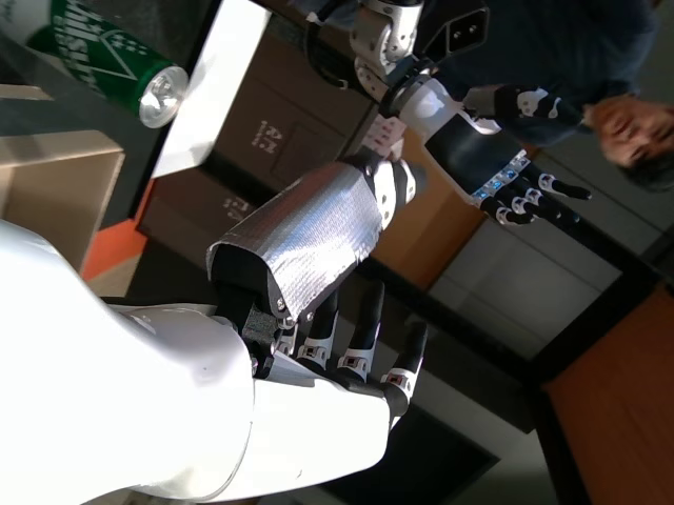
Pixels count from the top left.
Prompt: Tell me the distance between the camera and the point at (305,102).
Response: about 1.81 metres

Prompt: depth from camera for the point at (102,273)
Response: about 2.26 metres

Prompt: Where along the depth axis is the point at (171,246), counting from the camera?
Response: about 2.37 metres

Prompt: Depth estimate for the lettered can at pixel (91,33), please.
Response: about 0.29 metres

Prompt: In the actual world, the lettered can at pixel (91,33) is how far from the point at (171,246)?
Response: about 2.23 metres

